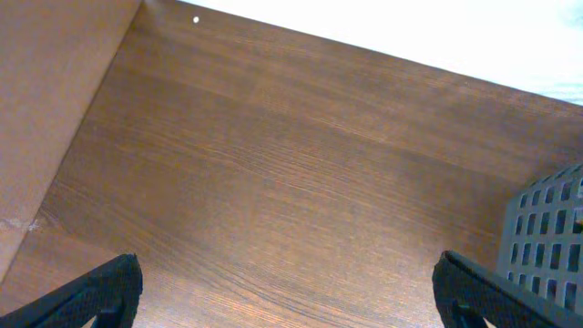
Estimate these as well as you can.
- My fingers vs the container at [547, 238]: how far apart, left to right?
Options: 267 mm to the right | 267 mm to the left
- 267 mm to the right
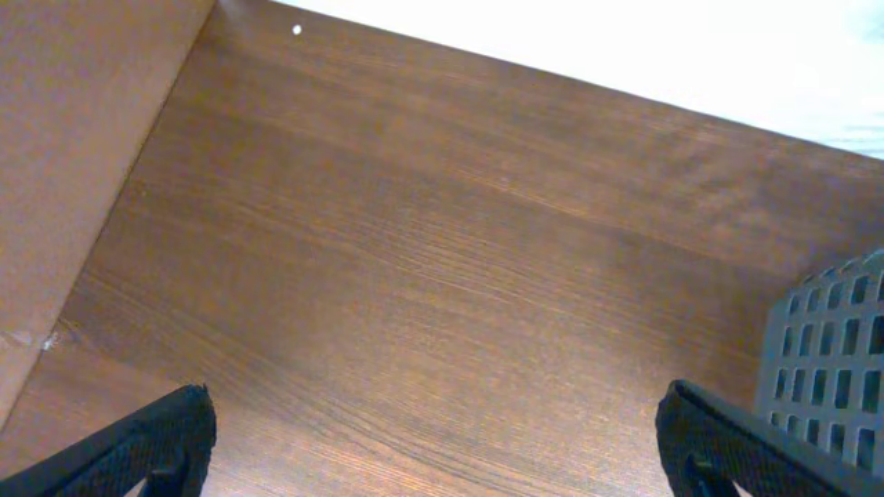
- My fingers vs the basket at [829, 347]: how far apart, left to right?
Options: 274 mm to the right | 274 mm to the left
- 274 mm to the right
